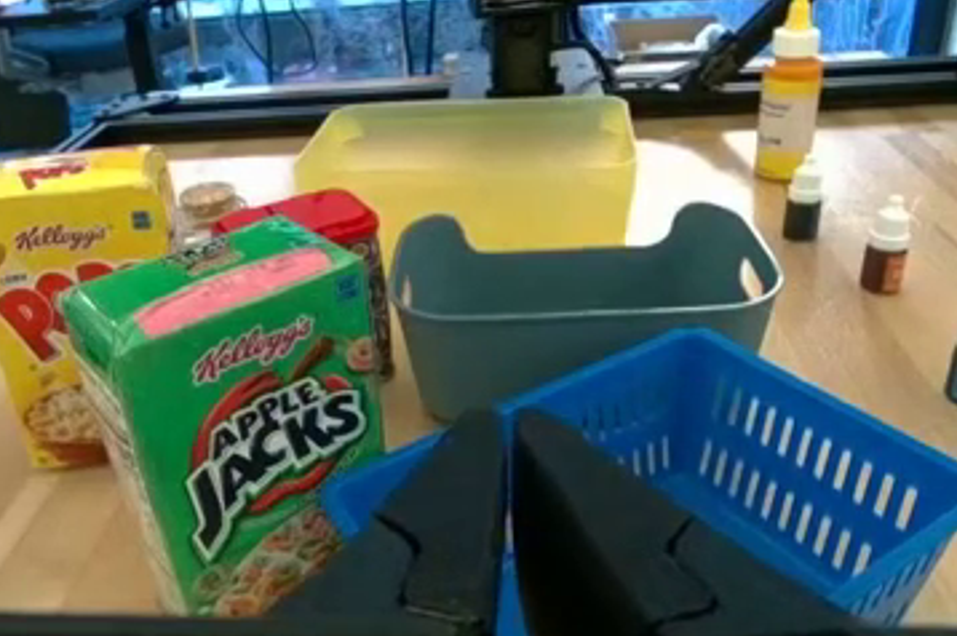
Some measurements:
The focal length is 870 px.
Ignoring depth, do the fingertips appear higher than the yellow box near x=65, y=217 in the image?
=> Nope.
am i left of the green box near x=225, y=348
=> Nope.
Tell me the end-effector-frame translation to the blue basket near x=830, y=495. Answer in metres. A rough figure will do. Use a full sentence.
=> The hand-frame displacement from the fingertips to the blue basket near x=830, y=495 is 0.12 metres right, 0.10 metres down and 0.14 metres forward.
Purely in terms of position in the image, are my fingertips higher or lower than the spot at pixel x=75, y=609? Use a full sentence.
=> The fingertips are higher in the image.
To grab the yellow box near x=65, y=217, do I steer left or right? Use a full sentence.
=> The yellow box near x=65, y=217 lies to the gripper's left.
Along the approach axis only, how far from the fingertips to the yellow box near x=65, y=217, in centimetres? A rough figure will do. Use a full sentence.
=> The approach depth from the fingertips to the yellow box near x=65, y=217 is about 20 centimetres.
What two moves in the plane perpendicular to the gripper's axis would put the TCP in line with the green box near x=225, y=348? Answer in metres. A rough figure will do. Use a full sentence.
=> The sideways and vertical offset from the gripper's axis to the green box near x=225, y=348 is 0.06 metres left and 0.03 metres down.
